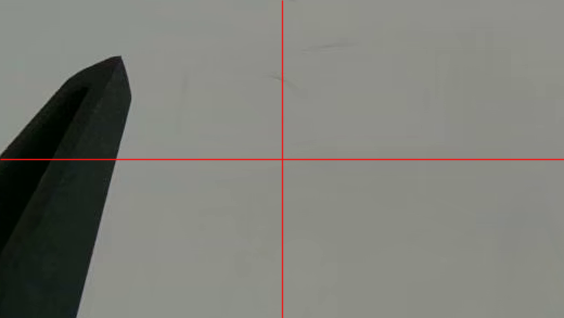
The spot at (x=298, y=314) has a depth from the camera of 23.1 cm.
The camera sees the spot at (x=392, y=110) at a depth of 29.4 cm.
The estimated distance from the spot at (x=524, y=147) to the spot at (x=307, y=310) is 11.0 cm.
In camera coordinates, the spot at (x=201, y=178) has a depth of 27.9 cm.
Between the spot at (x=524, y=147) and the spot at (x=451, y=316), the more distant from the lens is the spot at (x=524, y=147).
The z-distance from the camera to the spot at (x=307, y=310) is 23.1 cm.
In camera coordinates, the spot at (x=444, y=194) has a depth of 25.8 cm.
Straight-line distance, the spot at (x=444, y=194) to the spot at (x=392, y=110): 5.1 cm.
